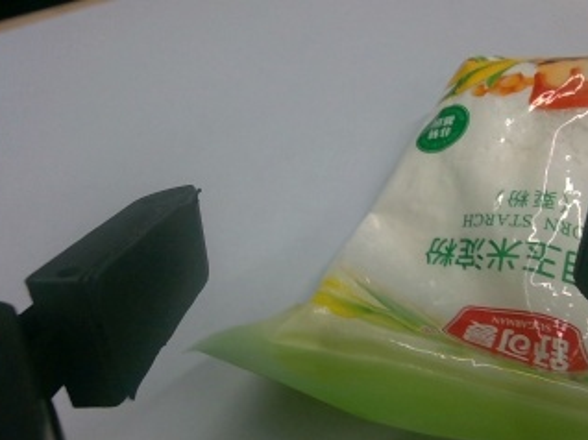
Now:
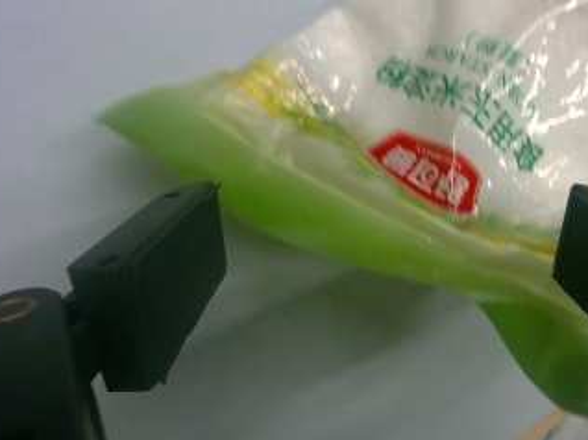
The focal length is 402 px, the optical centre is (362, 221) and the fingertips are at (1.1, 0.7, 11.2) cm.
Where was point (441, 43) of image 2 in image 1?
[475, 211]
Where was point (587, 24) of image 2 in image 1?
out of view
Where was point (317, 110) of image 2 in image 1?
[382, 302]
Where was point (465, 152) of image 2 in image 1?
[545, 311]
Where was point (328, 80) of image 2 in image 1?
[384, 274]
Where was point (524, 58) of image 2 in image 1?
[559, 195]
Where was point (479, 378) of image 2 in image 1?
out of view
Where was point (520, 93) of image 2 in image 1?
[573, 226]
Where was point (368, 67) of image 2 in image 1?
[416, 253]
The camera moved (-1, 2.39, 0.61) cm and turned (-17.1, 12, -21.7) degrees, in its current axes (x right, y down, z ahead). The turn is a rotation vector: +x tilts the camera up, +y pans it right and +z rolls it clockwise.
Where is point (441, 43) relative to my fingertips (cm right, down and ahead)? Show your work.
Match in image 1: (475, 211)
Lens distortion: small
Corrected for the turn = (475, 211) rotated by (17.1, -12, 21.7) degrees = (410, 119)
Shift in y = 119 - 43 = 76 px
Pixels from centre = 119 - 221 = -102 px
Depth = (focal length × move down - pixels from centre × move ahead) / shift = (402 × 2.39 - (-102) × 0.61) / 76 = (960.78 - (-62.22)) / 76 = 1023 / 76 = 13.5 cm
Right of the camera = (x - centre x) × depth / focal length = (441 - 362) × 13.5 / 402 = 2.7 cm
Down from the camera = (y - centre y) × depth / focal length = (43 - 221) × 13.5 / 402 = -6.0 cm
Offset = (right, down, depth) - fingertips = (2.7, -6.0, 13.5) - (1.1, 0.7, 11.2) = (1.6, -6.7, 2.3) cm
Between the fingers? no
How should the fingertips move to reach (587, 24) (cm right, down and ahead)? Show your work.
Match in image 1: out of view, so can't triangulate
Depth ≈ 13.4 cm
Right of the camera = (x - centre x) × depth / focal length = (587 - 362) × 13.4 / 402 = 7.5 cm
Down from the camera = (y - centre y) × depth / focal length = (24 - 221) × 13.4 / 402 = -6.6 cm
Offset = (right, down, depth) - fingertips = (7.5, -6.6, 13.4) - (1.1, 0.7, 11.2) = (6.4, -7.3, 2.2) cm
Between the fingers? no
